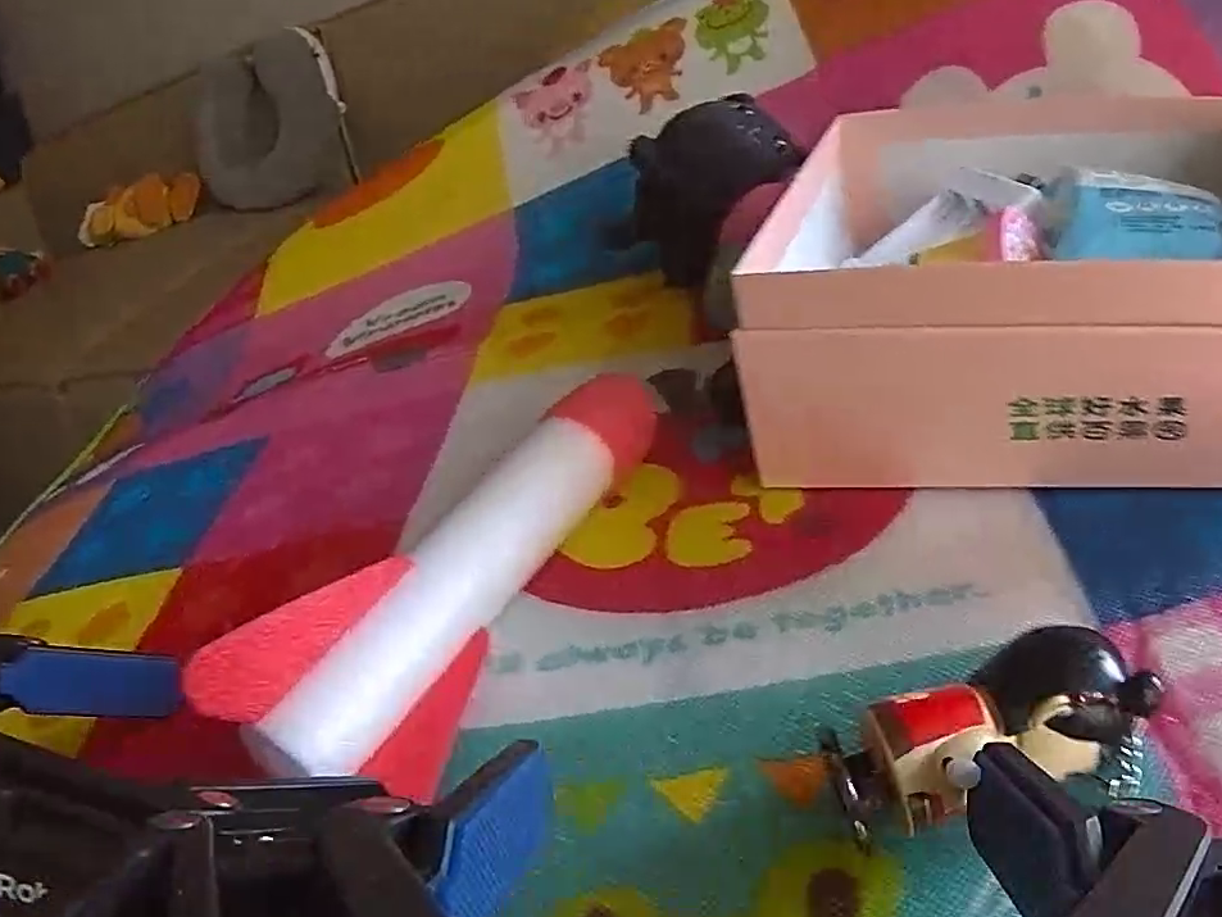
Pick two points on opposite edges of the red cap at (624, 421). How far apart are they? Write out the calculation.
True size ~ 2.9 cm
Opposite edges: (579, 385), (652, 444)
Size in the image = sqrt((652 - 579)**2 + (444 - 385)**2) = 94 px
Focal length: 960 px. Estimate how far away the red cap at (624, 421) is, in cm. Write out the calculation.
Distance = focal length * true size / size in the image = 960 * 2.9 / 94 = 29.6 cm
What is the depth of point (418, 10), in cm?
119.2
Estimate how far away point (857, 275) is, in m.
0.239
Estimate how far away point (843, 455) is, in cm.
27.2
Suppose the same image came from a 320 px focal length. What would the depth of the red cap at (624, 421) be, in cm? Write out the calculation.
Distance = focal length * true size / size in the image = 320 * 2.9 / 94 = 9.9 cm
